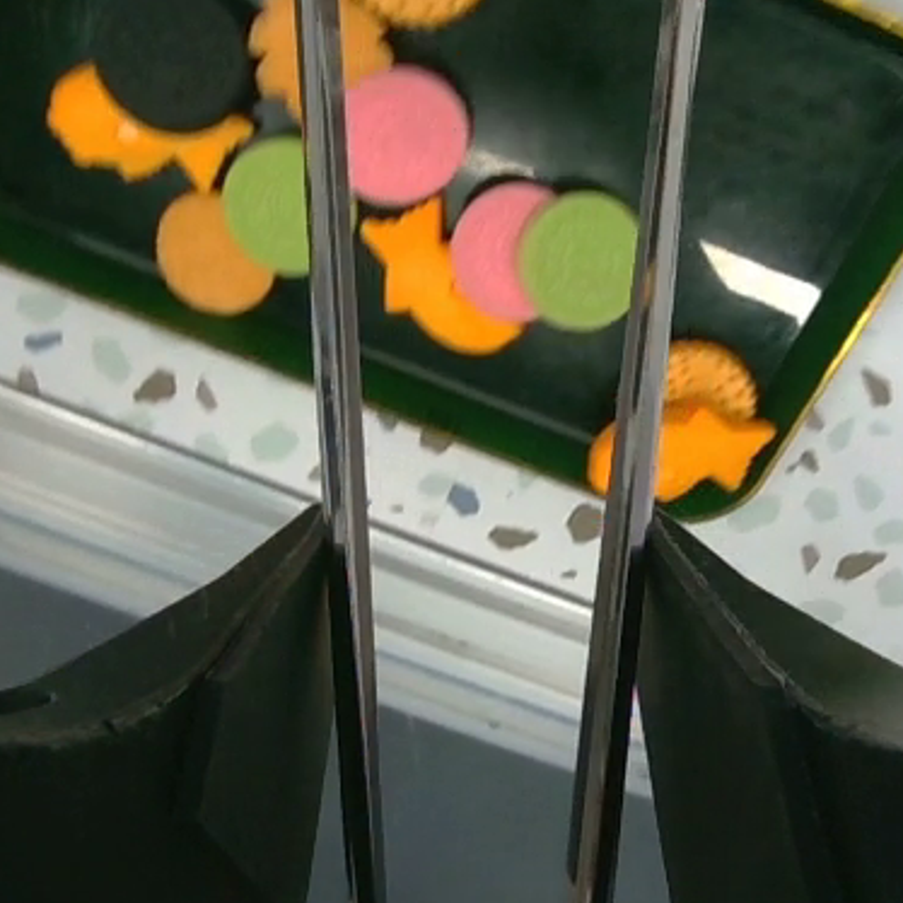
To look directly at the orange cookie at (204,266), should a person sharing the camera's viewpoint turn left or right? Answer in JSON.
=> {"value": "left"}
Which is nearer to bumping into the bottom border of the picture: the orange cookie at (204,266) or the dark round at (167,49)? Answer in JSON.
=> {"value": "the orange cookie"}
